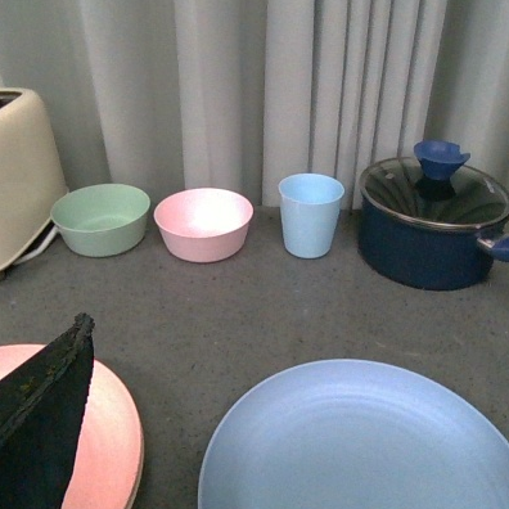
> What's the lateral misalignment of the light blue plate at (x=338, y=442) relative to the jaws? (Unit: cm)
Roughly 5.1 centimeters to the right for the light blue plate at (x=338, y=442).
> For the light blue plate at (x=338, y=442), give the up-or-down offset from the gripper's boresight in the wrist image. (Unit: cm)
Shift 26.6 centimeters down to line up.
